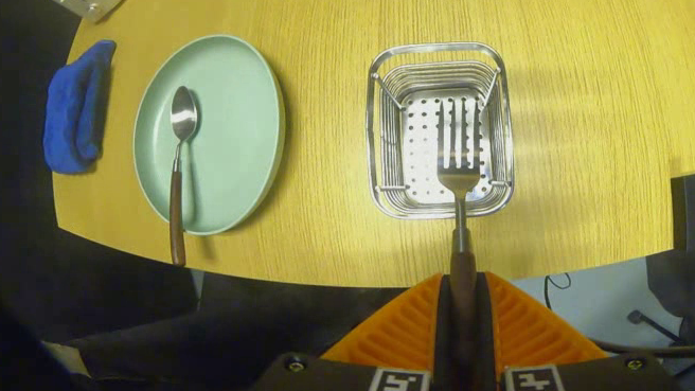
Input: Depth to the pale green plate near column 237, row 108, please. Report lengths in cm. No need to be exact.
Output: Depth: 32 centimeters.
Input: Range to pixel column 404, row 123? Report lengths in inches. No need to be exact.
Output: Its depth is about 11 inches.
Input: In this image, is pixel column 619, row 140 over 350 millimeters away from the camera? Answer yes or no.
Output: No.
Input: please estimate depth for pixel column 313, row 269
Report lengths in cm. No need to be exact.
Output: 31 centimeters.
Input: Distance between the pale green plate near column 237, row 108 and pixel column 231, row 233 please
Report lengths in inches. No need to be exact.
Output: My estimate is 5 inches.
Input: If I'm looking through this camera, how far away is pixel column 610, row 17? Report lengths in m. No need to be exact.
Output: The depth is 0.20 meters.
